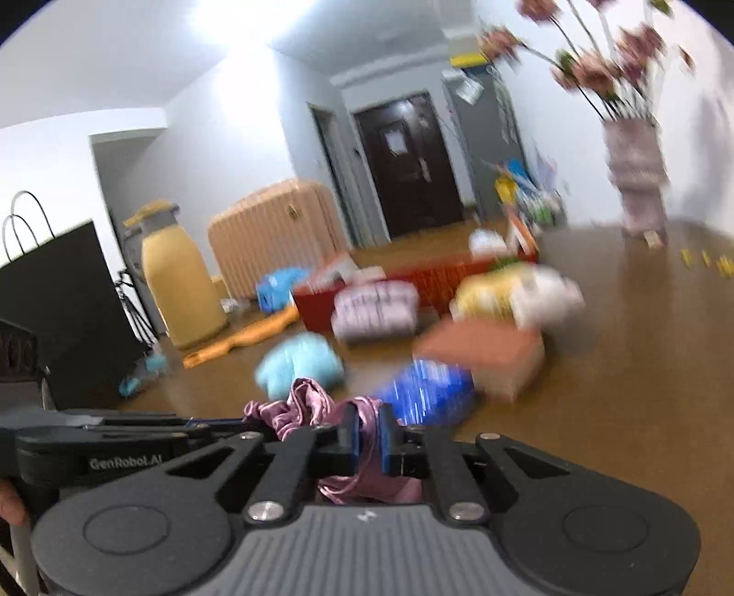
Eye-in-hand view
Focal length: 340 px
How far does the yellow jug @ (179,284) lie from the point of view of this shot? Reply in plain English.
The range from the camera to the yellow jug @ (179,284) is 24.1 inches.
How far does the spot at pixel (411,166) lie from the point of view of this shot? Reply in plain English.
The range from the camera to the spot at pixel (411,166) is 172.0 inches.
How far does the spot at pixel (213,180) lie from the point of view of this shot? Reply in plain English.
The range from the camera to the spot at pixel (213,180) is 113.9 inches.
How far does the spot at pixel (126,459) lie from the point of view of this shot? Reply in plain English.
The range from the camera to the spot at pixel (126,459) is 6.5 inches.
